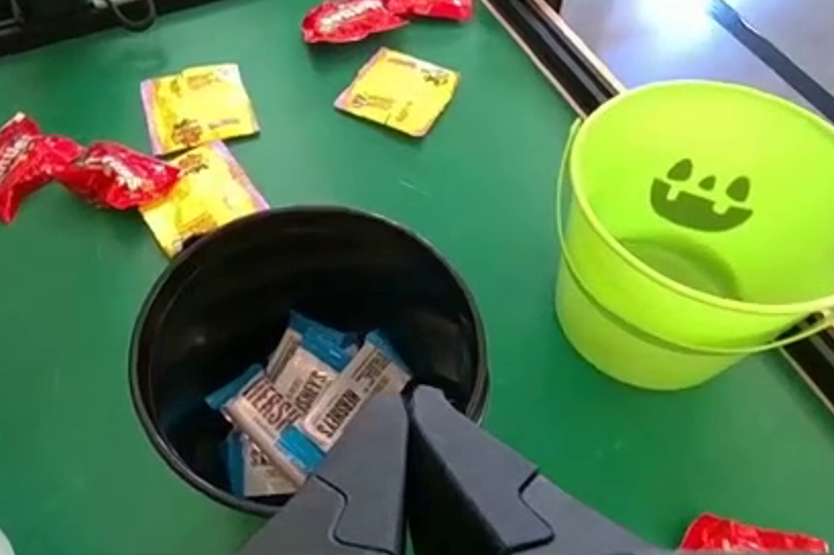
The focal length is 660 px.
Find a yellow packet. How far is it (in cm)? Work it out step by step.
Position in the image: (401, 90)
Edges: (357, 77), (444, 107)
Apparent size = √((444 - 357)² + (107 - 77)²) = 92 px
Physical size ≈ 7.4 cm
Depth = focal length × physical size / apparent size = 660 × 7.4 / 92 = 53.1 cm
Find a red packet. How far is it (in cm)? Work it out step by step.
Position in the image: (717, 535)
Edges: (687, 532), (821, 538)
Apparent size = √((821 - 687)² + (538 - 532)²) = 134 px
Physical size ≈ 6.8 cm
Depth = focal length × physical size / apparent size = 660 × 6.8 / 134 = 33.5 cm
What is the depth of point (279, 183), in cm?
47.5
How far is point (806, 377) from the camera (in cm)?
38.7
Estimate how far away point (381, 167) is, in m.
0.482
